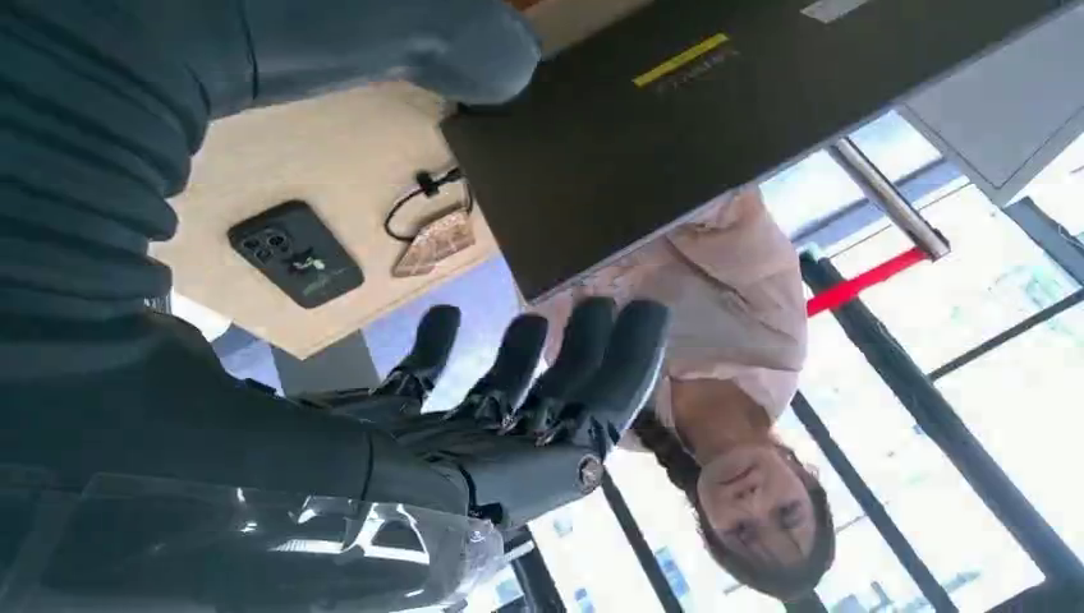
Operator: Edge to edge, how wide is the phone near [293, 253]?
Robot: I'd estimate 7.8 centimeters.
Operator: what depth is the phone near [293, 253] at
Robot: Roughly 52.5 centimeters from the viewpoint.
